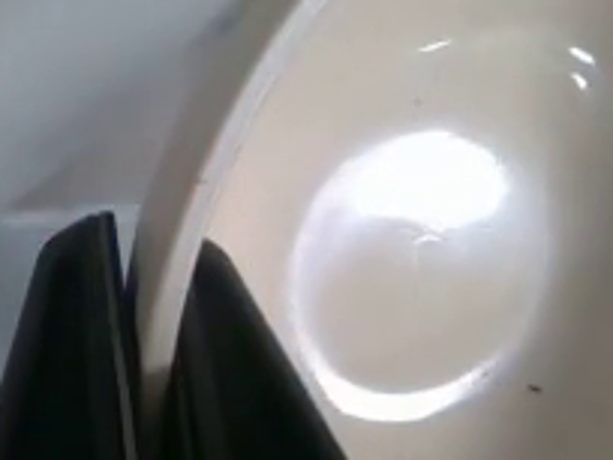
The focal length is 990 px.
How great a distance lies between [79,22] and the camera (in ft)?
1.060

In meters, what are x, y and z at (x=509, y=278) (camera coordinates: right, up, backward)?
(0.035, -0.009, -0.189)

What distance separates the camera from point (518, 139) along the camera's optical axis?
7.14 inches

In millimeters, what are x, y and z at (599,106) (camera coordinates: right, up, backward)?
(48, 21, -184)

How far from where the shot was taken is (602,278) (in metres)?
0.193

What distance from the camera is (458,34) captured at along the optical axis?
0.164 m

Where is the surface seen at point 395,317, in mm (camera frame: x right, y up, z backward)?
(14, -16, -181)

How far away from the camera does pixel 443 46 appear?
16.4 cm

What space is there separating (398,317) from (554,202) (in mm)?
34

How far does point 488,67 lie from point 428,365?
0.174ft

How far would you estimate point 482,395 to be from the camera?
0.190 meters

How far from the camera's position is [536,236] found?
0.620ft

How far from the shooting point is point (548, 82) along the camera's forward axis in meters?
0.179

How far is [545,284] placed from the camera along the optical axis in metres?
0.191
